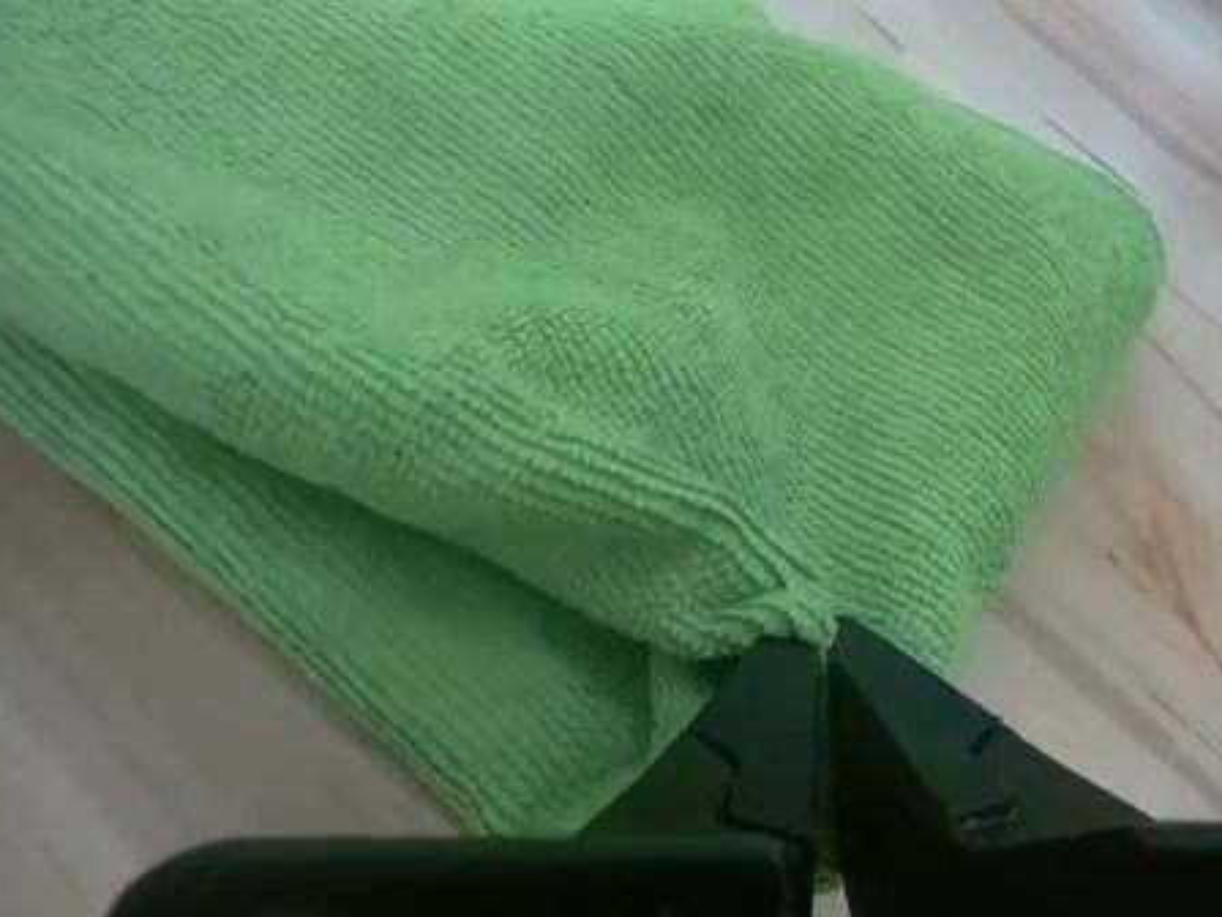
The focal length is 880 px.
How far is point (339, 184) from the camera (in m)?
0.131
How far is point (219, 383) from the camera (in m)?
0.104
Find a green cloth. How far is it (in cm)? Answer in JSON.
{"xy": [571, 331], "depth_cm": 11.5}
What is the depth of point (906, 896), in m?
0.069
